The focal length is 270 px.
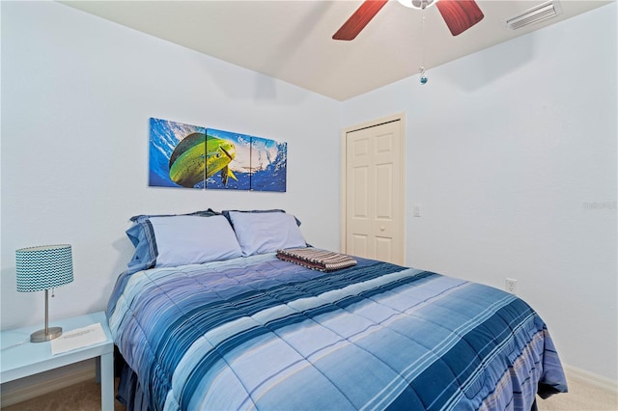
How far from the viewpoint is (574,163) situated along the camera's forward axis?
1.92m

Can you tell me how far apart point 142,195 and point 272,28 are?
163 cm

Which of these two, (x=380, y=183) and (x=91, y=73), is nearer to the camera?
(x=91, y=73)

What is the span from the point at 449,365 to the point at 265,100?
8.87 feet

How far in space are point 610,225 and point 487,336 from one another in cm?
157

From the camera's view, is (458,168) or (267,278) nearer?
(267,278)

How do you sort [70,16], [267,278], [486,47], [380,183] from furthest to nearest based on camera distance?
[380,183] > [486,47] > [70,16] > [267,278]

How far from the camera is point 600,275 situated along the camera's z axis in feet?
5.98

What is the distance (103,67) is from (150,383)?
2.10m

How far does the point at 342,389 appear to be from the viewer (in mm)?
673

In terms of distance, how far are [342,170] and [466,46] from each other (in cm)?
177

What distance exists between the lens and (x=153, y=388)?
1.00 meters

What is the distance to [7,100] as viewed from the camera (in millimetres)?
1642

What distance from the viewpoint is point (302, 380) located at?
69 centimetres

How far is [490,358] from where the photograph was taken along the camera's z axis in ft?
3.12

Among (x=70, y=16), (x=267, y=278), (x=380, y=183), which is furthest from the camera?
(x=380, y=183)

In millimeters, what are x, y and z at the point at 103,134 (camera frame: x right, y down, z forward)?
(-1473, -510, 1952)

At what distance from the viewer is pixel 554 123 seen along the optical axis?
6.55 feet

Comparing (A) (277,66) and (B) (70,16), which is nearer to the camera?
(B) (70,16)

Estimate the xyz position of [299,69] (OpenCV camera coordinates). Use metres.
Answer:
(-0.09, -1.34, 2.69)

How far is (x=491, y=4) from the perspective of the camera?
5.90ft

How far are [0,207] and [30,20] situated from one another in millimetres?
1184

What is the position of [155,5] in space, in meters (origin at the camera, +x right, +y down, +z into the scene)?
(-1.03, -1.35, 1.84)
